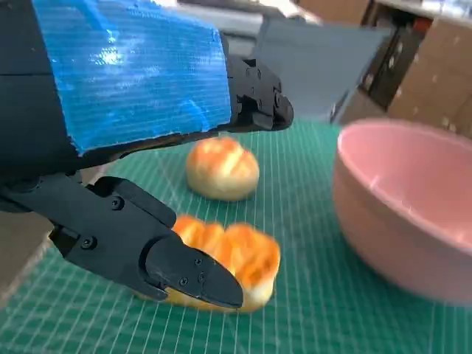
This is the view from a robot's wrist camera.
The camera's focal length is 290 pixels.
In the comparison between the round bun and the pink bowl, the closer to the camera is the round bun.
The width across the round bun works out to 75 mm.
